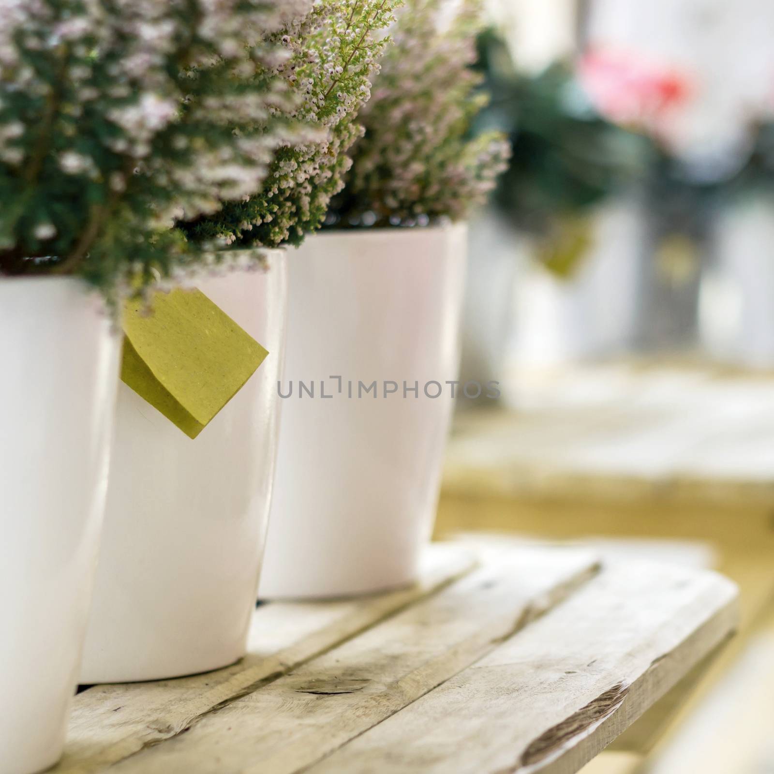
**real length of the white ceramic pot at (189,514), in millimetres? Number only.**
159

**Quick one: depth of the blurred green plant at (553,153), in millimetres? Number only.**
1298

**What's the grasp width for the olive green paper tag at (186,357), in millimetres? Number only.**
40

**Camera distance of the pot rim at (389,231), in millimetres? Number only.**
718

